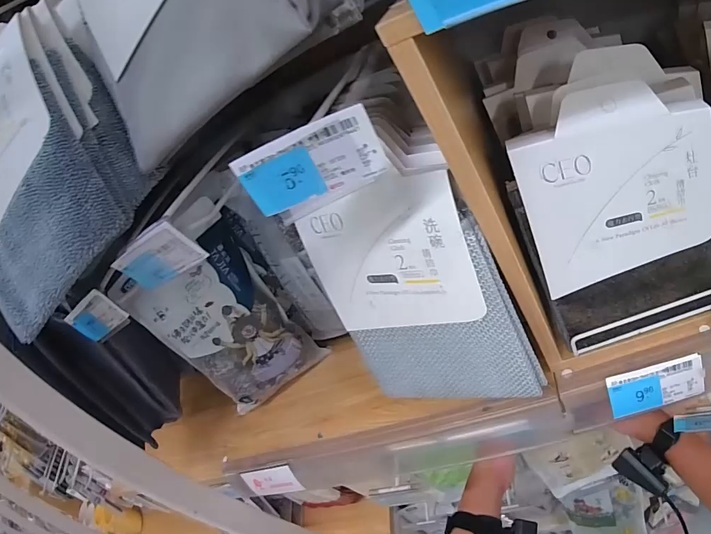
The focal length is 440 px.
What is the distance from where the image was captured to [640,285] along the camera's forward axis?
0.28m

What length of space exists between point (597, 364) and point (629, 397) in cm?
4.0

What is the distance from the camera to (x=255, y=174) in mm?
233

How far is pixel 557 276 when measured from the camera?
290 mm

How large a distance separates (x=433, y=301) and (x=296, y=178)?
0.416ft

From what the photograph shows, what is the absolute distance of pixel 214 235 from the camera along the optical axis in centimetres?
42.3

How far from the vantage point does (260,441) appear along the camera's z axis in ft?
1.59

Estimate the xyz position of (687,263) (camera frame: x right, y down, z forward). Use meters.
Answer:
(0.241, -0.010, 0.255)

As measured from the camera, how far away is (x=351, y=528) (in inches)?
28.18

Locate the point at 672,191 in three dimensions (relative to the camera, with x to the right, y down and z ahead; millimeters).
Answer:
(205, -59, 233)

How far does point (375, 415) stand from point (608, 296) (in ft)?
0.80

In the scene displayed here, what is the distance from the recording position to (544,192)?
259 mm

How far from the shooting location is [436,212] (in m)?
0.25

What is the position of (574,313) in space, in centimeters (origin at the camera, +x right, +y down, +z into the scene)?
(16.5, 3.3, 30.1)

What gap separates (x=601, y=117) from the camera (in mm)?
228

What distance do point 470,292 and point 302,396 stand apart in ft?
0.97

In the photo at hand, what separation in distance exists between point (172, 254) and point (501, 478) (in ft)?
1.34
